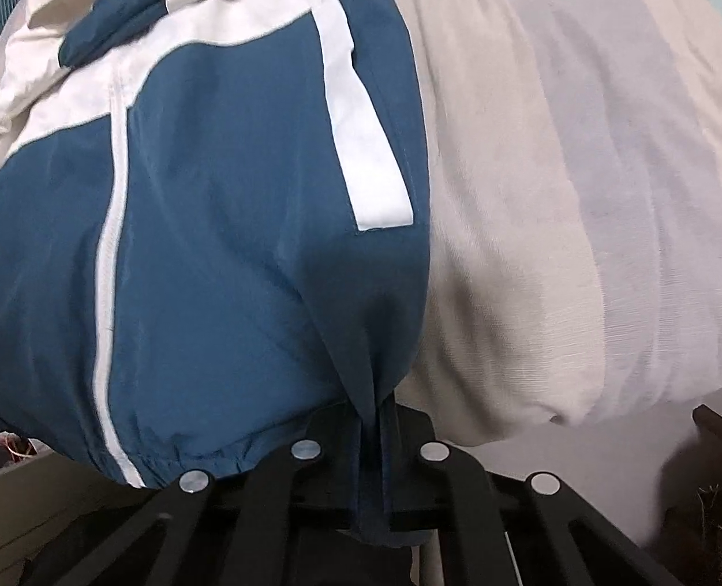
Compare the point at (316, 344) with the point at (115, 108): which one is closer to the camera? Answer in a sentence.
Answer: The point at (316, 344) is the nearer one.
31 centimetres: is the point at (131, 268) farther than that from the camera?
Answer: No
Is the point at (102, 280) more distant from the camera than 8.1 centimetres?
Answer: Yes
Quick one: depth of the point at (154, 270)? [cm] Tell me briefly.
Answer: Roughly 14.0 centimetres from the viewpoint.
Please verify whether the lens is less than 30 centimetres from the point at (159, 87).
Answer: Yes
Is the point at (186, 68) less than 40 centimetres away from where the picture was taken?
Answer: Yes
